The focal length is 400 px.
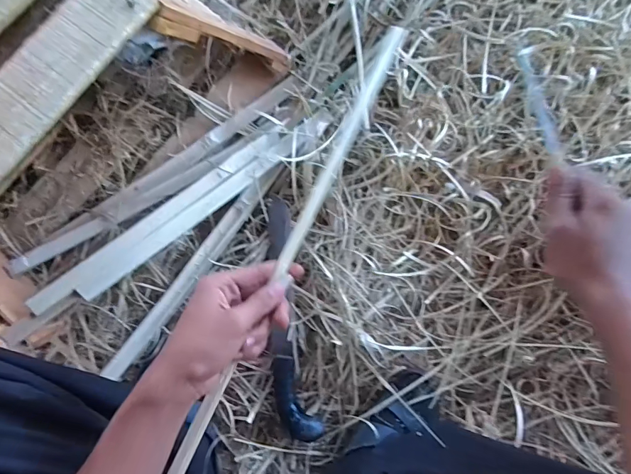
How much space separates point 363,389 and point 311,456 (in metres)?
0.13

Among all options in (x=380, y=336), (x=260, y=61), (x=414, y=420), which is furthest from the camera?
(x=260, y=61)

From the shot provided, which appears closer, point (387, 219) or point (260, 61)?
point (387, 219)

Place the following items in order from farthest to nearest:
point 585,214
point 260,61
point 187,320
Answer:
point 260,61 → point 585,214 → point 187,320

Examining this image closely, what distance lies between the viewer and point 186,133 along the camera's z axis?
682 millimetres

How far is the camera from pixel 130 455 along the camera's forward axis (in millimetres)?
288

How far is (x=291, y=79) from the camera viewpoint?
70.7 centimetres

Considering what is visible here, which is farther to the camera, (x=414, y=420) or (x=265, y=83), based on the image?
(x=265, y=83)

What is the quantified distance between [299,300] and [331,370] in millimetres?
121

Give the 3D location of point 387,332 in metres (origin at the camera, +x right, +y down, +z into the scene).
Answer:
(0.108, 0.147, 0.614)

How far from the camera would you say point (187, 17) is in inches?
16.99

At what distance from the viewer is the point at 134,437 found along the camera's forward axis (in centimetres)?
28.8

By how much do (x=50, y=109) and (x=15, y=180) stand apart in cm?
36.9

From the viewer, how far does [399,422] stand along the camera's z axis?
576mm

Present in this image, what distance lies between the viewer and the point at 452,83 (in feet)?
2.23

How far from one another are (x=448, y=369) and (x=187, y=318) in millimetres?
449

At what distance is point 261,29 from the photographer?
28.97 inches

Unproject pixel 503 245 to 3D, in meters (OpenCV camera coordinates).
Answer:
(0.283, 0.015, 0.627)

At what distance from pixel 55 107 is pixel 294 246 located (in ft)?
0.85

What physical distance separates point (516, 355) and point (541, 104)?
386 mm

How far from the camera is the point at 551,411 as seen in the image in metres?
0.59

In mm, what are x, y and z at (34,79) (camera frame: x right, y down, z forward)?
(-266, -148, 365)
